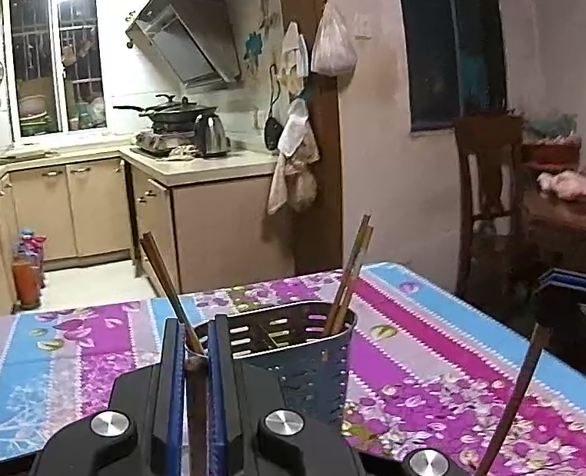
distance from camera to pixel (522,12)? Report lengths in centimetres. 211.5 cm, roughly.
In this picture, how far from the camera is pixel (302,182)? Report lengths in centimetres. Pixel (302,182) sits about 175.4 cm away.
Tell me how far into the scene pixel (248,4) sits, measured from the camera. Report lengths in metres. It's 2.093 m away.
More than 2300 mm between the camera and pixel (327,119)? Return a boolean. False
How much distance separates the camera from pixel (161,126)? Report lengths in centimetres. The depth is 244.3 cm.
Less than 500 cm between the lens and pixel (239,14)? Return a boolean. True
